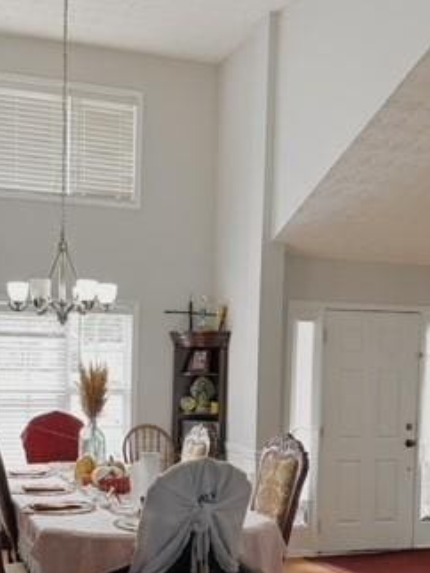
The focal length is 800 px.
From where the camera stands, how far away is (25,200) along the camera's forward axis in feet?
21.0

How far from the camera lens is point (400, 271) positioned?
269 inches

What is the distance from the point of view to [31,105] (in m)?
6.55

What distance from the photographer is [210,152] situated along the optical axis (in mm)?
7054

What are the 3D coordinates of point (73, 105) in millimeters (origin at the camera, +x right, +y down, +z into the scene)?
(-1155, -1450, 6692)

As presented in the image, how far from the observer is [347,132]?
5.32 meters

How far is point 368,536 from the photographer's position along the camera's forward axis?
6513 mm

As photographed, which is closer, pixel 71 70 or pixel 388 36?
pixel 388 36

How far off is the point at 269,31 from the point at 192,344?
94.5 inches

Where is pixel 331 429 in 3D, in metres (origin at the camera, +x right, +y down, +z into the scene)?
(0.93, 1.15, 6.47)

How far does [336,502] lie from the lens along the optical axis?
6.44 m

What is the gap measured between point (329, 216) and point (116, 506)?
2.89 meters

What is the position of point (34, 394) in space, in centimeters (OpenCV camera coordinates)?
(-144, 85, 629)

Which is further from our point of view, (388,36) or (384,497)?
(384,497)

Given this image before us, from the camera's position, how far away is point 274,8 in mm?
6183

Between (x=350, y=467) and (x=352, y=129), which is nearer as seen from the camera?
(x=352, y=129)

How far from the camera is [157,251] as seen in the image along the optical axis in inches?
267

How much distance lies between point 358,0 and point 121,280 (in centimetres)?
267

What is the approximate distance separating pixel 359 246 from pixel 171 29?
2.19 metres

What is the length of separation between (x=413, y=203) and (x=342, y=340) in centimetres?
122

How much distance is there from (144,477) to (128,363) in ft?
7.64
